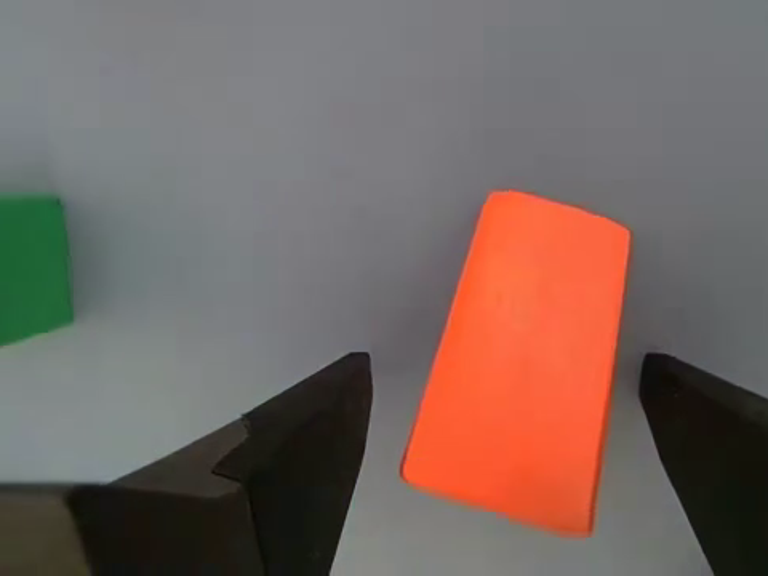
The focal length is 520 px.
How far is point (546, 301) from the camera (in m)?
0.084
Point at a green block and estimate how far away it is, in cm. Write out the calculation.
Location: (7, 253)
Edges: (9, 191), (9, 341)
Size in pixels = 341 − 191 = 150 px
Real size ≈ 3.0 cm
Depth = focal length × real size / size in pixels = 520 × 3.0 / 150 = 10.4 cm
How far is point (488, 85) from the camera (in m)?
0.099
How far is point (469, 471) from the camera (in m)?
0.078
